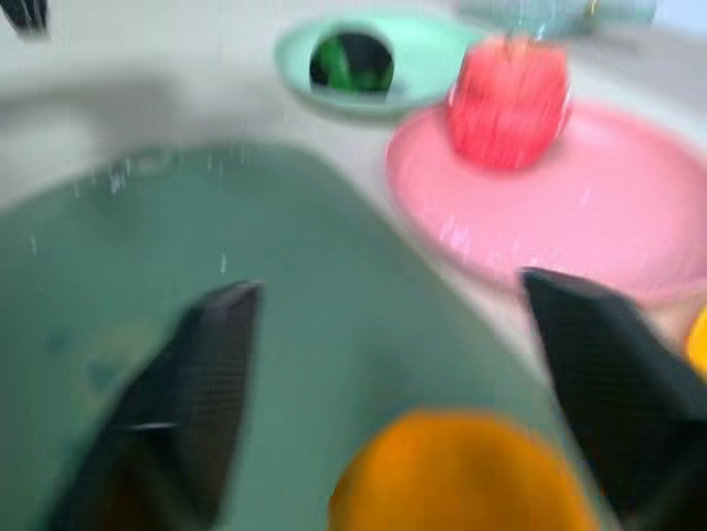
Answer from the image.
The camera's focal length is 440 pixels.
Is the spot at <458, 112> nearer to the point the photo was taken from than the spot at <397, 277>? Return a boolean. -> False
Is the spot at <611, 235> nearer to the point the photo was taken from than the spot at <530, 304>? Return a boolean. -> False
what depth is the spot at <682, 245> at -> 23.5cm.
